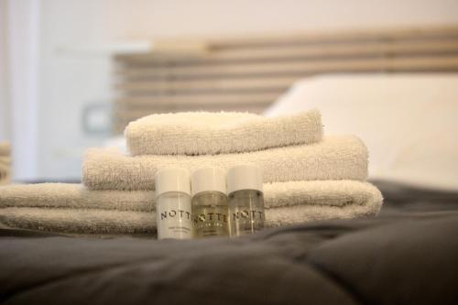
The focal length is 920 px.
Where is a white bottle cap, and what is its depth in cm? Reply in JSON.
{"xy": [244, 178], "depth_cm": 79.3}
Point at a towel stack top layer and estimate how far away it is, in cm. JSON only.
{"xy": [220, 132], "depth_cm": 84.8}
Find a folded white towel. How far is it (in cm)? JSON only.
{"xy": [269, 160], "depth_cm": 83.8}
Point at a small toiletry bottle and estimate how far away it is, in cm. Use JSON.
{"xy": [209, 202], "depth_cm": 79.3}
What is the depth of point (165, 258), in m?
0.673
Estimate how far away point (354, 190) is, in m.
0.818
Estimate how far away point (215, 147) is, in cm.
84.8
